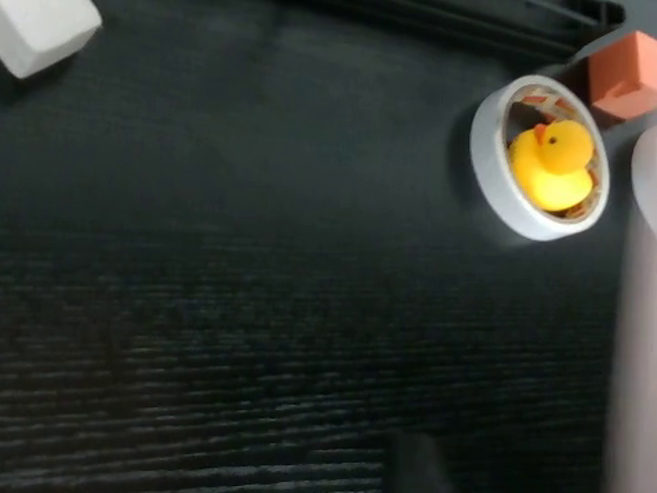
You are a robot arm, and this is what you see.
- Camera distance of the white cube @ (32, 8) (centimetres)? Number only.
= 31.9
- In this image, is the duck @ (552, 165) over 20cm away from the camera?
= Yes
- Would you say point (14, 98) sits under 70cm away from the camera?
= Yes
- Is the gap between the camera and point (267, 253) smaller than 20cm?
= No
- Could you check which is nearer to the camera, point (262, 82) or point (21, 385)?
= point (21, 385)
